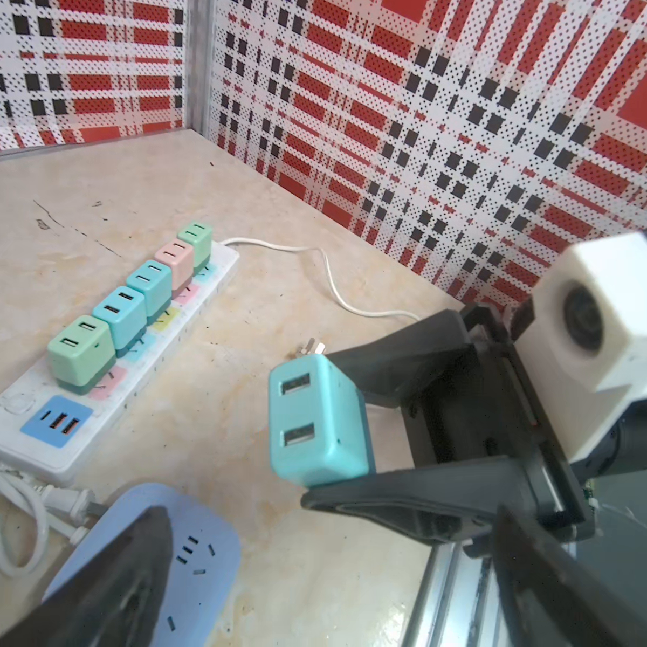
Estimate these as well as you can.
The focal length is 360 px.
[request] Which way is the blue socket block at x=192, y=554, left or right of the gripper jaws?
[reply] For the blue socket block at x=192, y=554, it's left.
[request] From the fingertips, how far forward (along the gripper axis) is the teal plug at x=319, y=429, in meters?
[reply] It's 0.032m.
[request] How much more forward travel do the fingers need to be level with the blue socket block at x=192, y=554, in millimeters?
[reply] Roughly 94mm.
